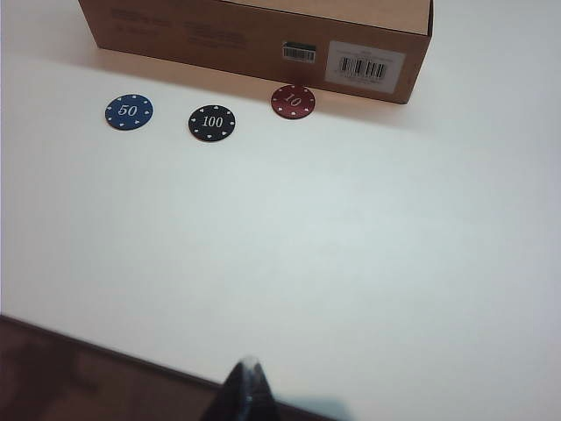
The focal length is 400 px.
Q1. Quick one: depth of the rectangular box near 254,39 (cm)?
A1. 32.8

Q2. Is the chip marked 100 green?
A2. No, it's black.

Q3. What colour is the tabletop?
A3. White

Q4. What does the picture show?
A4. Three round chips marked 50, 100 and 10 lie on a white surface in front of a brown cardboard box, with a dark, blurry gripper tip at the bottom edge.

